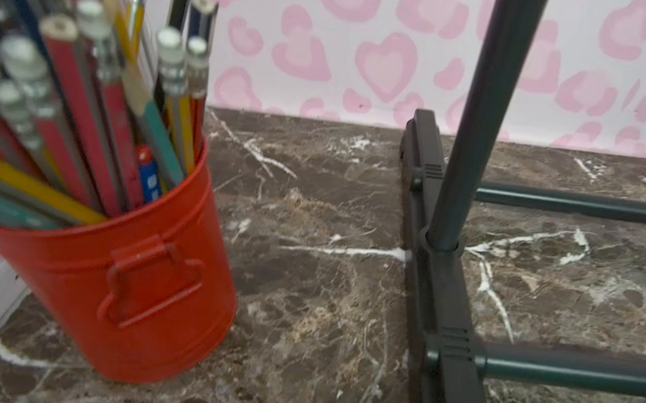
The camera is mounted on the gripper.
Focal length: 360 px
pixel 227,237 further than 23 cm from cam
yes
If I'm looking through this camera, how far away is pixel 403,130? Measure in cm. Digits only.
43.4
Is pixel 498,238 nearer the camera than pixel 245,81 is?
yes
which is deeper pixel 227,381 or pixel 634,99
pixel 634,99
